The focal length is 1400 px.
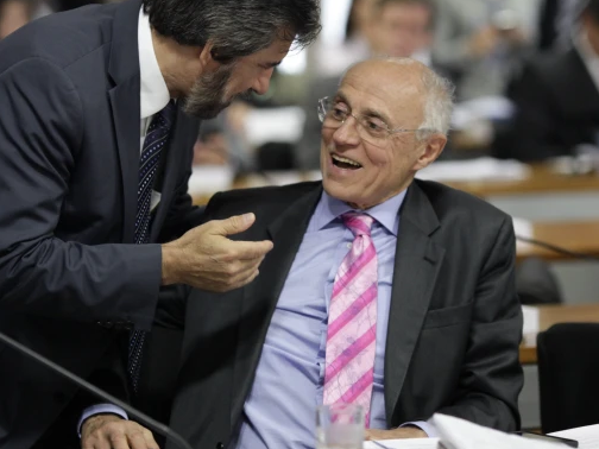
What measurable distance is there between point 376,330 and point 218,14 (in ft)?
2.28

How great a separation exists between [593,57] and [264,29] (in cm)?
530

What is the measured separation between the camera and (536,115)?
7.31m

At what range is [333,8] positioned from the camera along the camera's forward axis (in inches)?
436

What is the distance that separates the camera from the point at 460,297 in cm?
269

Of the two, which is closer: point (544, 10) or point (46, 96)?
point (46, 96)

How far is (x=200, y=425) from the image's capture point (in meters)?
2.62

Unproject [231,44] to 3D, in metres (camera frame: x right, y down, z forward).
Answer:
(-0.12, -0.31, 2.41)

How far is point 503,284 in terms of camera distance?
2731mm

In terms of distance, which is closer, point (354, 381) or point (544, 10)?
point (354, 381)

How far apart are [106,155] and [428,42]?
4.76 metres

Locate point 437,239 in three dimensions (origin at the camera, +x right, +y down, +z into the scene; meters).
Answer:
(0.27, 0.03, 2.76)

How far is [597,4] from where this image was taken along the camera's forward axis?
718cm

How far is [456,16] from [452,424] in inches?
277

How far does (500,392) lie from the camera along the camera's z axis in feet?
8.62

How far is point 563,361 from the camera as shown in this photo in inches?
110

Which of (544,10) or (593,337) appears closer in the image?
(593,337)

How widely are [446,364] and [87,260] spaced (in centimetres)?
73

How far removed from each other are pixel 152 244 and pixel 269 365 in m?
0.39

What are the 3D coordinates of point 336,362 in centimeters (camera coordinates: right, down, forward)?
(7, 26, 264)

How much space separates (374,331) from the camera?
2678mm

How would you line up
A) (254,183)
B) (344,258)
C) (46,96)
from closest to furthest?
(46,96), (344,258), (254,183)

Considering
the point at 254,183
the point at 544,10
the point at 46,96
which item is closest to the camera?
the point at 46,96
